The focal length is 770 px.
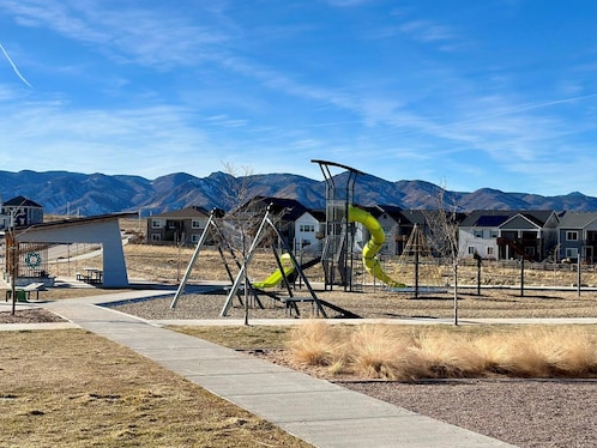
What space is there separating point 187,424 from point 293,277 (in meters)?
27.8

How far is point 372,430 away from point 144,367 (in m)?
5.33

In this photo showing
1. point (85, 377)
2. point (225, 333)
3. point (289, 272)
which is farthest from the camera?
point (289, 272)

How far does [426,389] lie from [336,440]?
3.75 metres

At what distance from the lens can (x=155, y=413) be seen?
930 cm

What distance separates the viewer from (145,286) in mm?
36505

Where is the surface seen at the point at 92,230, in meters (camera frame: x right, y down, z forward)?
(-9.75, 0.32, 36.24)

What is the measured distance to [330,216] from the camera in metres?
39.1

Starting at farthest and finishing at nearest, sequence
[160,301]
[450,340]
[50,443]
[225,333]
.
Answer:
[160,301] → [225,333] → [450,340] → [50,443]

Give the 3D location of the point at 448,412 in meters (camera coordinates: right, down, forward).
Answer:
(1.95, 2.45, 10.00)

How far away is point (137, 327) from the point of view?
62.1 ft

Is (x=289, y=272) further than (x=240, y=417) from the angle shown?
Yes

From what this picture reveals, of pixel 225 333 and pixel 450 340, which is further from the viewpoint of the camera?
pixel 225 333

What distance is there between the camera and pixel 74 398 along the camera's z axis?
10130mm

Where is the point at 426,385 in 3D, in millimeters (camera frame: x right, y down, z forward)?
(2011, 2542, 12130)

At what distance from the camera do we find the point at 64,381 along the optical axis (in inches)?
450

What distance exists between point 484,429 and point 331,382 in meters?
3.32

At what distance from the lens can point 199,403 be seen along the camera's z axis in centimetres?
992

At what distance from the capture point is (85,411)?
30.7 feet

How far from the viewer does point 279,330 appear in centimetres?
1946

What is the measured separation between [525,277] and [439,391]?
1821 inches

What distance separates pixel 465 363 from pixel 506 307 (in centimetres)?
1800

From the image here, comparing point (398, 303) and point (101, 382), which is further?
point (398, 303)
